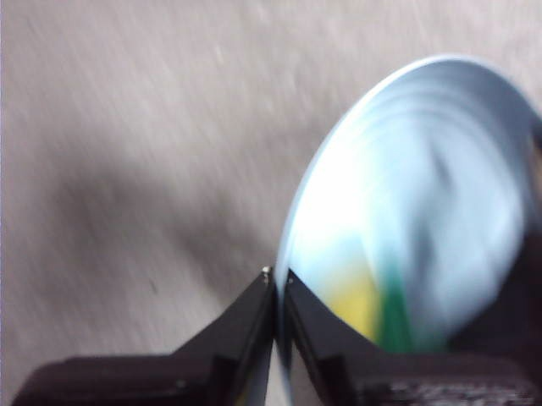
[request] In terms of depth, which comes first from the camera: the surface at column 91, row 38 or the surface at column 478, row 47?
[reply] The surface at column 91, row 38.
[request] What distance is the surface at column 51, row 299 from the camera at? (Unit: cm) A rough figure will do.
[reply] 25 centimetres.
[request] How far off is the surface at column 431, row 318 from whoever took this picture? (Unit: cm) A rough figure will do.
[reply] 18 centimetres.
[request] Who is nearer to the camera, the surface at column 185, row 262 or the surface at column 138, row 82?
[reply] The surface at column 185, row 262.
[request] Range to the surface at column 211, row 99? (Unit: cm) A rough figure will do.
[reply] 35 centimetres.
